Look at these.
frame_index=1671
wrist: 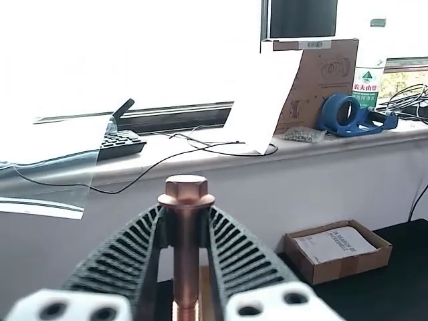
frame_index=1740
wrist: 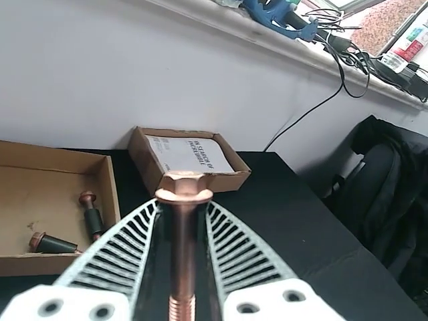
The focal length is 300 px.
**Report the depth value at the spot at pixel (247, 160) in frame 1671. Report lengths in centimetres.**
60.8

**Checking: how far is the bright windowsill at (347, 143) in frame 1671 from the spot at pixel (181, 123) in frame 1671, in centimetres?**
40.5

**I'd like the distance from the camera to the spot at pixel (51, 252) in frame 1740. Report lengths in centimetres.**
31.3

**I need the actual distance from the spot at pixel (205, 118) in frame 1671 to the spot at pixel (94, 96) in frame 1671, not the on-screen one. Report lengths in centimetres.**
29.2

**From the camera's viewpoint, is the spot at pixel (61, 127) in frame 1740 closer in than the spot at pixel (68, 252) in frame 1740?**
No.

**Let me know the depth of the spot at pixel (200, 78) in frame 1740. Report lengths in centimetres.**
51.2

